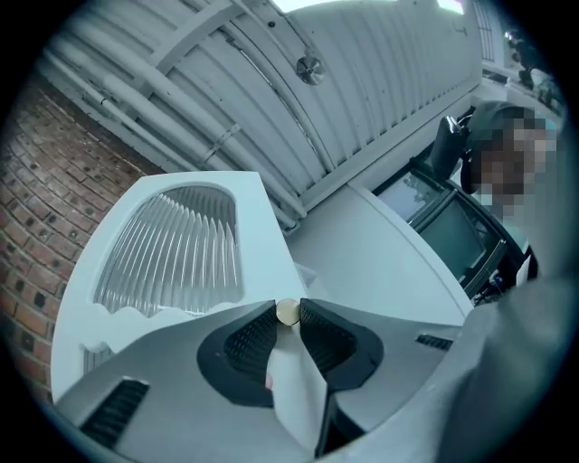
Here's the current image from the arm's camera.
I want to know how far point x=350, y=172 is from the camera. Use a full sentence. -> The range from the camera to point x=350, y=172 is 139.5 centimeters.
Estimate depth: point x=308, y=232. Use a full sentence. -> Point x=308, y=232 appears at a camera distance of 148.6 centimeters.
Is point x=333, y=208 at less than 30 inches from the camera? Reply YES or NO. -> NO.
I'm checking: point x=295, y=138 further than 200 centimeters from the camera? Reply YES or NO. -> NO.
